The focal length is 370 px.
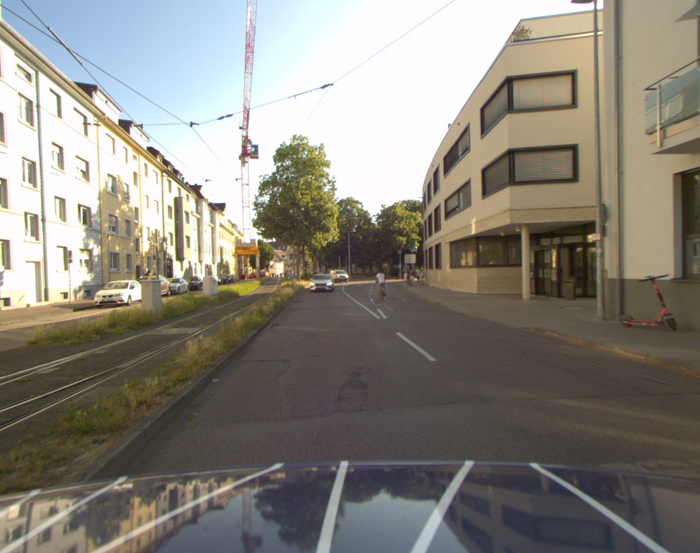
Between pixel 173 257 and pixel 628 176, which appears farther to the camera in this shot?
pixel 173 257

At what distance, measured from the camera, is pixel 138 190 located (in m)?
34.0

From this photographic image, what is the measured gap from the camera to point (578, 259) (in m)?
16.5

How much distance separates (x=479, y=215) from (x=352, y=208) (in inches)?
2192

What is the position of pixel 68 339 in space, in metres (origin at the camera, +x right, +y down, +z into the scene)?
(-6.78, 1.52, 8.78)

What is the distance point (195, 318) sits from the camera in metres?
14.1

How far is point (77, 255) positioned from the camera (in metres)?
23.4

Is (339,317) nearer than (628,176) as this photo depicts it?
No

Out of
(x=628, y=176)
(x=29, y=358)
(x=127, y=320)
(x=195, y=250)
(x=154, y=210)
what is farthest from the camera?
(x=195, y=250)

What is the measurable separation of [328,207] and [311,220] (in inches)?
122

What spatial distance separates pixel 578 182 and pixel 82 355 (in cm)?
1752

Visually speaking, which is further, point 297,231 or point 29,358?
point 297,231

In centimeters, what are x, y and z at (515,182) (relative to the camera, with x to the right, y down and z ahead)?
(684, -387, 1538)

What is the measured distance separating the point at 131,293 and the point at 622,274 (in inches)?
881

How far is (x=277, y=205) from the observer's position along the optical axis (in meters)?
40.2

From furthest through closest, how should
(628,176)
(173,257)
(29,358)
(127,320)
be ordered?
(173,257) > (127,320) > (628,176) > (29,358)

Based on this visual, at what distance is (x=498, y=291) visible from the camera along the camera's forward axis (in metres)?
20.1

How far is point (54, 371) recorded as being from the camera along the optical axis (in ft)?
22.2

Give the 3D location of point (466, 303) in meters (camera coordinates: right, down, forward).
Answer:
(4.89, 1.13, 15.60)

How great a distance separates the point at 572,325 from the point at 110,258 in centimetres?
2993

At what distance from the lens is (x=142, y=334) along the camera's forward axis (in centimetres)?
1072

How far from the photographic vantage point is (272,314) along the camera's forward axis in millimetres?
13749

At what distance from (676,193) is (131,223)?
117ft
